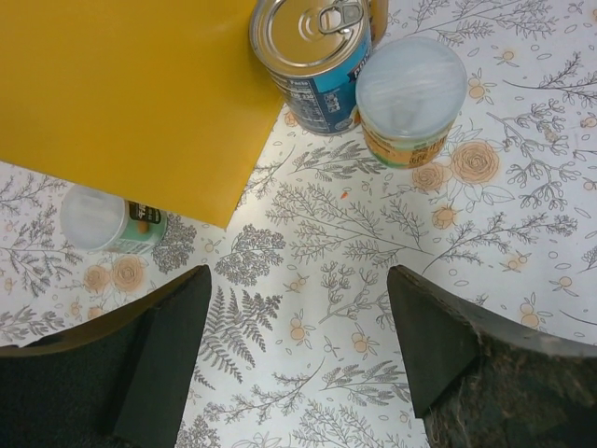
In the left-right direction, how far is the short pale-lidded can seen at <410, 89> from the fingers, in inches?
right 3.0 inches

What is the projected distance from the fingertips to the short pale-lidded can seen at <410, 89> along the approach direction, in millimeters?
156 millimeters

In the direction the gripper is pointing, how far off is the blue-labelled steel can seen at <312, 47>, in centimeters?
17.8 centimeters

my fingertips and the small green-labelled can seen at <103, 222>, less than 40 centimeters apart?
yep

